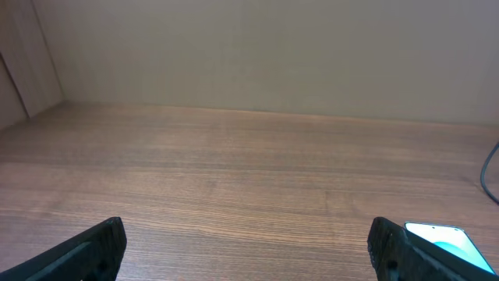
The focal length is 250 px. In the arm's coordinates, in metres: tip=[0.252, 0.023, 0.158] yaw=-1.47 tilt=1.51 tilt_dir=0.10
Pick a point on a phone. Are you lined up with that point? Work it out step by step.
Phone: at (447, 236)
Going straight down, the gripper lands: below the image
Gap right in the image ≈ 0.244 m
Gap up in the image ≈ 0.139 m
Image right, in the arm's axes = (cos(yaw), sin(yaw)) = (cos(-1.47), sin(-1.47)) = (0.101, -0.995)
Image up, in the arm's axes = (-sin(yaw), cos(yaw)) = (0.995, 0.101)
Move = gap right · image right + gap up · image up = 0.244 · (0.101, -0.995) + 0.139 · (0.995, 0.101) = (0.163, -0.229) m
Target = tip + move = (0.252, 0.023) + (0.163, -0.229) = (0.415, -0.206) m
Distance to move = √(0.163² + (-0.229)²) = 0.281 m
Lined up (within 0.02 m)? 0.281 ≥ 0.02, so no
